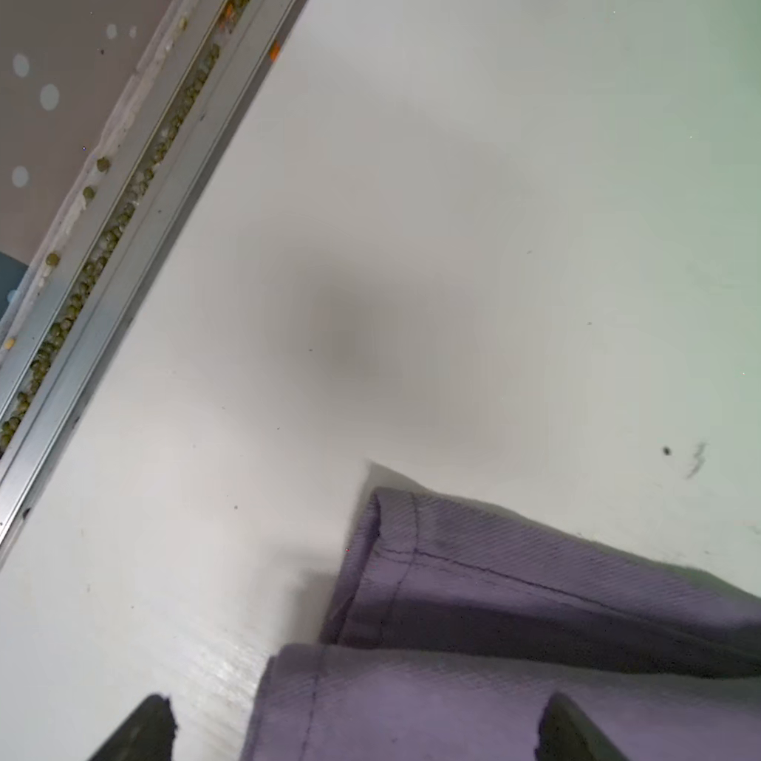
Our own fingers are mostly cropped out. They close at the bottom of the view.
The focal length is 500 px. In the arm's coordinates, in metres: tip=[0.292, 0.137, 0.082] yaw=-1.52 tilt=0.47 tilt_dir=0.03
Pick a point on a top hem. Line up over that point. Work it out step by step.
Top hem: at (284, 737)
Where the gripper would land: (344, 597)
Offset right in the picture ≈ -0.018 m
Offset up in the picture ≈ -0.029 m
Picture right, in the arm's axes = (cos(yaw), sin(yaw)) = (cos(-1.52), sin(-1.52)) = (0.051, -0.999)
Picture up, in the arm's axes = (-sin(yaw), cos(yaw)) = (0.999, 0.051)
Move = offset right × picture right + offset up × picture up = -0.018 × (0.051, -0.999) + (-0.029) × (0.999, 0.051) = (-0.030, 0.017) m
New position = tip + move = (0.292, 0.137) + (-0.030, 0.017) = (0.262, 0.154) m
Distance to move = √((-0.030)² + 0.017²) = 0.034 m
Lined up to begin with (within 0.02 m)? 0.034 ≥ 0.02, so no
